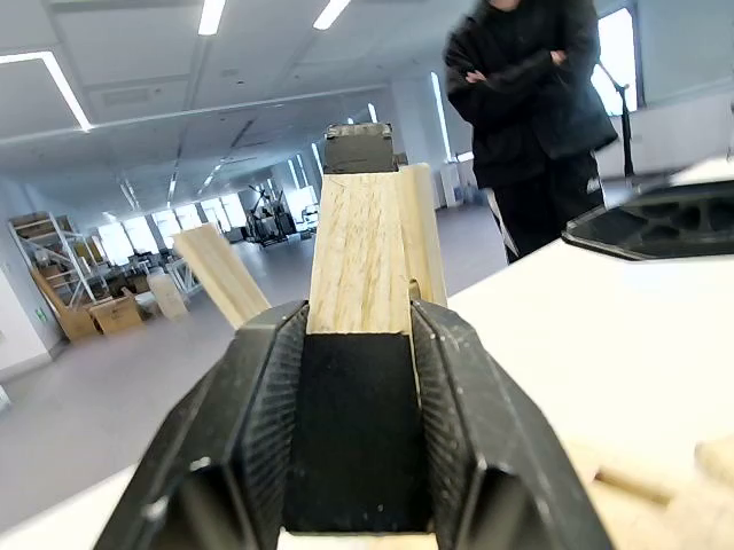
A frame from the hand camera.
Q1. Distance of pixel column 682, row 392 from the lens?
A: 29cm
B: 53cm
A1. A: 29cm

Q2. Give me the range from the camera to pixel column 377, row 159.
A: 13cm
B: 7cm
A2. A: 13cm

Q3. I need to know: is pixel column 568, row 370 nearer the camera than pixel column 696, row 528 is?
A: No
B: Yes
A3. A: No

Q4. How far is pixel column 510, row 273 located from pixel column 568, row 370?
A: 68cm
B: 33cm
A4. B: 33cm

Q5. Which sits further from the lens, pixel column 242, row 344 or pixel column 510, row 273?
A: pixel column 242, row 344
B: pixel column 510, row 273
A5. B: pixel column 510, row 273

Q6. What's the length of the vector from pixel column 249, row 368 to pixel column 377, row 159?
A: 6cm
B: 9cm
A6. B: 9cm

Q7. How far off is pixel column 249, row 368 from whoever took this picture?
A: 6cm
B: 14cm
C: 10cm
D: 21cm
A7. A: 6cm

